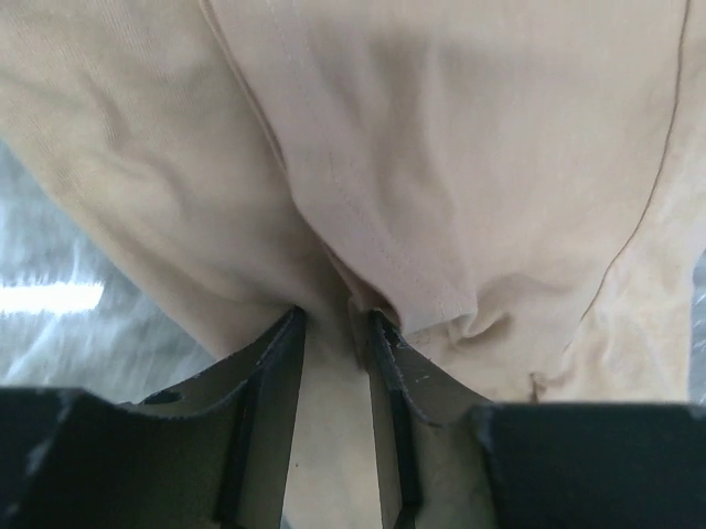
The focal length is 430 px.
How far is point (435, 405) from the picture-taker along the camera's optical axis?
0.238ft

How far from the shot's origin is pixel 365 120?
145mm

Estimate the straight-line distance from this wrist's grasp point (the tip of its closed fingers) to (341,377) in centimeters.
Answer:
3.8

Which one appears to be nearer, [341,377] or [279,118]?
[279,118]

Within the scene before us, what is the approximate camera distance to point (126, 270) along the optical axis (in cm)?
13.1

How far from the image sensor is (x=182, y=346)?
14.6cm

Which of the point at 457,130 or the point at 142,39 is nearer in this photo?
the point at 142,39

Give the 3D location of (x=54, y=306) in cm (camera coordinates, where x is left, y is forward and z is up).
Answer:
(8.7, 12.5, -1.2)

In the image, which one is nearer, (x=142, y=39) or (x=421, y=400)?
(x=421, y=400)

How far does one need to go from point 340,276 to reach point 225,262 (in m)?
0.042

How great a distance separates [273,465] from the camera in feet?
0.308

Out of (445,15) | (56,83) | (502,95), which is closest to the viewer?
(56,83)

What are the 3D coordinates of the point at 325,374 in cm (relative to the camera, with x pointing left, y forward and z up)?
(1.0, 17.3, -4.3)

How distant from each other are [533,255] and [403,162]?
82mm

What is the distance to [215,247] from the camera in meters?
0.137

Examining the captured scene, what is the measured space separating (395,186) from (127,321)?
99 mm

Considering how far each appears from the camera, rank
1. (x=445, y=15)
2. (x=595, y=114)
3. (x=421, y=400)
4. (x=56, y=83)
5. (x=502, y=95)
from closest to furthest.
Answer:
1. (x=421, y=400)
2. (x=56, y=83)
3. (x=445, y=15)
4. (x=502, y=95)
5. (x=595, y=114)

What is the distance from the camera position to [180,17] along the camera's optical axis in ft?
0.382

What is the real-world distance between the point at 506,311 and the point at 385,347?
0.110 metres

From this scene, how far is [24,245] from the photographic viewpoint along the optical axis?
0.117 m

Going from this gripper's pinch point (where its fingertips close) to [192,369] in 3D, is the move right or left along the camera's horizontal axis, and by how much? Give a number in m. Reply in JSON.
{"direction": "left", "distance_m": 0.049}

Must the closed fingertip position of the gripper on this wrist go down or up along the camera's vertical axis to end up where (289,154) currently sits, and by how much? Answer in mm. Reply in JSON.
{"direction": "up", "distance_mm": 54}

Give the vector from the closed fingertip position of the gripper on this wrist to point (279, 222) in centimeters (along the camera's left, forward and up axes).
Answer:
(1.8, -0.4, 3.3)

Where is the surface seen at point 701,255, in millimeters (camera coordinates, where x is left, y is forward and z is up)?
(-186, 227, 7)

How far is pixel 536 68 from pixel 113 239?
0.163 metres

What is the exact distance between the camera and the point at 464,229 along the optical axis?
0.571 feet
